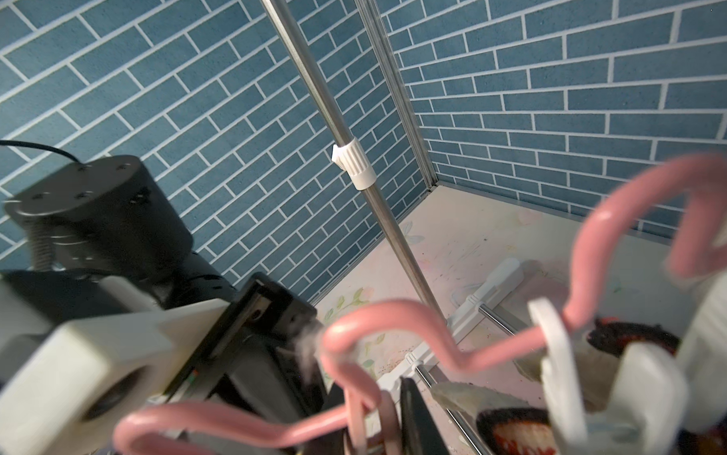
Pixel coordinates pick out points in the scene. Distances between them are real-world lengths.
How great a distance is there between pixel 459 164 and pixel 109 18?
0.80 metres

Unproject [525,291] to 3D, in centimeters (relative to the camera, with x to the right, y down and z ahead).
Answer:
(31.3, 11.6, 51.2)

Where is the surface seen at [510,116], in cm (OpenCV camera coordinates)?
(31.2, -21.7, 57.1)

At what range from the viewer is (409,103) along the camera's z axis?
79.6 centimetres

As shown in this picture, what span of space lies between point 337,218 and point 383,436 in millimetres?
740

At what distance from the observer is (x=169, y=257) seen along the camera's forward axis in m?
0.16

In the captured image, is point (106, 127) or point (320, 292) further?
point (320, 292)

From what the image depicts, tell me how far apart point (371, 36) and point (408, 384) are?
0.80 meters

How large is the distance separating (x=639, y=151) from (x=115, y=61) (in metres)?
0.90

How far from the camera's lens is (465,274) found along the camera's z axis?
1.972 feet

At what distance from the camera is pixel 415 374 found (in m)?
0.48

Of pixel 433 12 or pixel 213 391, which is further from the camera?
pixel 433 12

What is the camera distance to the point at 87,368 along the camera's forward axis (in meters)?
0.07

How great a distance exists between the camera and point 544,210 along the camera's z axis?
2.066 ft

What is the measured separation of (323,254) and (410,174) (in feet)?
1.25

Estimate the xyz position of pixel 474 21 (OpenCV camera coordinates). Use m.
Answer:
(0.207, -0.356, 0.509)

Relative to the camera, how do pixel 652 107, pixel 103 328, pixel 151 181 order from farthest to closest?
pixel 652 107, pixel 151 181, pixel 103 328

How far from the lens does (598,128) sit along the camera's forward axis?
1.493ft

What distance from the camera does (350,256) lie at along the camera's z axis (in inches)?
34.23

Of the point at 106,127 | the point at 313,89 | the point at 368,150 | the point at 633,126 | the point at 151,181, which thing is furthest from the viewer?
the point at 368,150

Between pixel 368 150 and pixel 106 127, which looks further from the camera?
pixel 368 150

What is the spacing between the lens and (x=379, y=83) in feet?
2.49

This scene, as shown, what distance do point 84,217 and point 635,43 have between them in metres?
0.59
